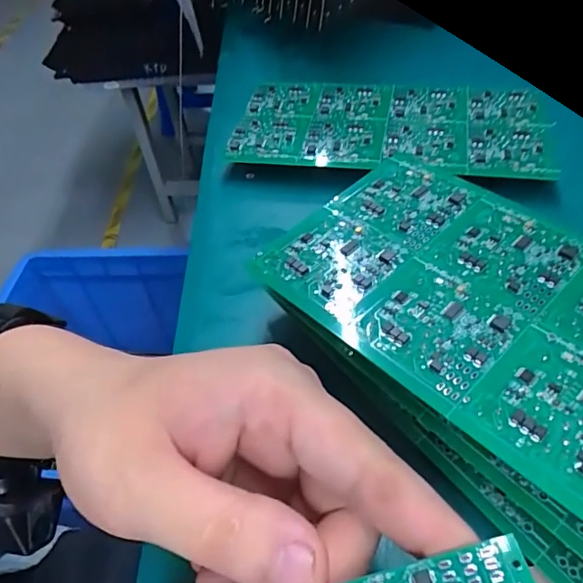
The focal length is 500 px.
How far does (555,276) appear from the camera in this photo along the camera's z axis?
0.206 metres

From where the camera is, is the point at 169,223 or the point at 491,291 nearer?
the point at 491,291

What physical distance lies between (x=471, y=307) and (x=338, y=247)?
0.063m

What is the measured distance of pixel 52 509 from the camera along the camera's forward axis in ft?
0.806

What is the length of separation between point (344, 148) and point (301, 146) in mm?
29

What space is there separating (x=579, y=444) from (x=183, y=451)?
127mm

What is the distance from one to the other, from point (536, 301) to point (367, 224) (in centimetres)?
7.9

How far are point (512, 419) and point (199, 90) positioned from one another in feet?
4.853

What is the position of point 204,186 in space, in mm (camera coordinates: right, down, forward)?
(-62, -75, 361)

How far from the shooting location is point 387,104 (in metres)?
0.362

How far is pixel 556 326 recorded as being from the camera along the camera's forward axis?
19.1cm

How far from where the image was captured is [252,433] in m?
0.156

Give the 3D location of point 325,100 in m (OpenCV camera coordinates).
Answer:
(0.025, -0.141, 0.371)

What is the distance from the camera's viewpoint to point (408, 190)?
0.815 feet

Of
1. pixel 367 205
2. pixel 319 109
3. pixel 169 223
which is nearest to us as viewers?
pixel 367 205

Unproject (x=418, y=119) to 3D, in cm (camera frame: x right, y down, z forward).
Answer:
(8.8, -11.8, 34.8)

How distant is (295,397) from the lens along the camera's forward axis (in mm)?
156

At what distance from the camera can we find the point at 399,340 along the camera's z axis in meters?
0.193

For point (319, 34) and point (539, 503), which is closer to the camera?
point (539, 503)

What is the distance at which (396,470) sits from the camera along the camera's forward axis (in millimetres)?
146

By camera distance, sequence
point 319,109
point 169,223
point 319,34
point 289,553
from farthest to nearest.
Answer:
point 169,223 → point 319,34 → point 319,109 → point 289,553

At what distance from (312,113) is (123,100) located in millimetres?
1288
